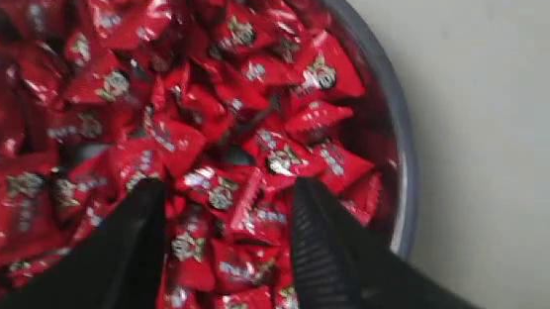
(1) The steel bowl at x=383, y=77 closer than 200 millimeters to the fingertips? Yes or no?
Solution: Yes
(2) Robot, how far forward along the gripper's pointing direction is the red candies at x=115, y=84 from your fingertips? Reply in plain English.
Solution: Around 112 millimeters to go.
(3) How far must I translate sideways so my jaws align with the red candies at x=115, y=84? Reply in plain English.
Solution: About 52 millimeters to the left.
